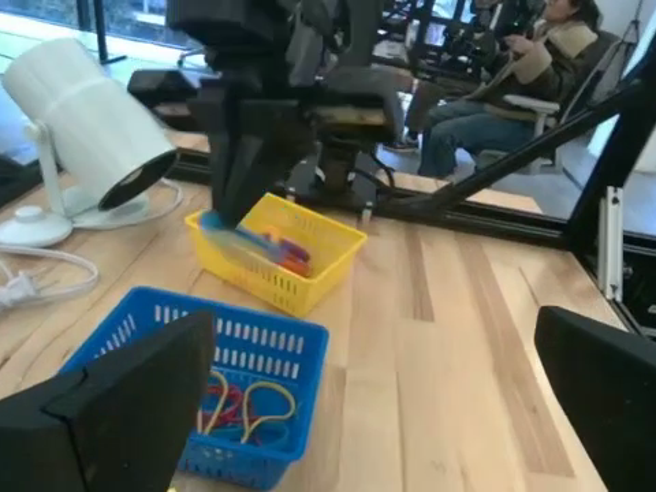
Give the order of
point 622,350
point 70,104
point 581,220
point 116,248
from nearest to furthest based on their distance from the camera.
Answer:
point 622,350 < point 70,104 < point 116,248 < point 581,220

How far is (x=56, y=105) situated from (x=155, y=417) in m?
0.450

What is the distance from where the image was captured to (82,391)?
65mm

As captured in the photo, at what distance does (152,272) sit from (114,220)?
10.1 cm

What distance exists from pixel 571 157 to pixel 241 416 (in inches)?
151.59

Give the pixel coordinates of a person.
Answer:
[517,69]

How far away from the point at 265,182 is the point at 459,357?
25.4 centimetres

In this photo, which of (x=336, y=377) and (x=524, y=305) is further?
(x=524, y=305)

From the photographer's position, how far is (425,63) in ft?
7.687

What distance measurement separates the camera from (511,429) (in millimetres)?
348

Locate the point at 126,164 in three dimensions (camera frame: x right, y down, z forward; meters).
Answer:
(-0.198, -0.080, 0.441)

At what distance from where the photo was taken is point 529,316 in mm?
483

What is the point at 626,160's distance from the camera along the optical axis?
558mm

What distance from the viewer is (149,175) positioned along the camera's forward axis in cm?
51.4

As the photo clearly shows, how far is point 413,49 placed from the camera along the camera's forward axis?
2.349 meters

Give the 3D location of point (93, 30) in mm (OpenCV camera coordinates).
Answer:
(-2162, -1987, 4138)

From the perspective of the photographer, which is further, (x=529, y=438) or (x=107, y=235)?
(x=107, y=235)

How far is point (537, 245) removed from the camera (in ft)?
2.075
